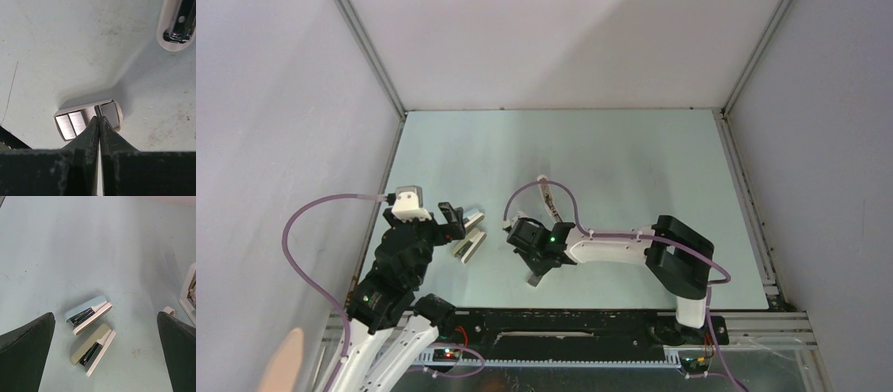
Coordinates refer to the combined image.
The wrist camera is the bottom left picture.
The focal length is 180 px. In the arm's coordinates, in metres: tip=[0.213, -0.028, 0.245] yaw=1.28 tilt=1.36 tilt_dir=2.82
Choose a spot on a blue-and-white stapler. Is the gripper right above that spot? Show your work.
Blue-and-white stapler: pixel (87, 314)
Going straight down, the gripper lands at: (91, 354)
Offset right in the image ≈ -0.013 m
Offset up in the image ≈ 0.082 m
Image right, in the arm's axes = (cos(yaw), sin(yaw)) = (cos(1.28), sin(1.28)) = (0.287, 0.958)
Image up, in the arm's axes = (-sin(yaw), cos(yaw)) = (-0.958, 0.287)
Move = offset right × image right + offset up × image up = -0.013 × (0.287, 0.958) + 0.082 × (-0.958, 0.287) = (-0.082, 0.011) m
New position = tip + move = (0.213, -0.028) + (-0.082, 0.011) = (0.131, -0.017) m
Distance to move = √((-0.082)² + 0.011²) = 0.083 m
Lined up (within 0.02 m)? 0.083 ≥ 0.02, so no
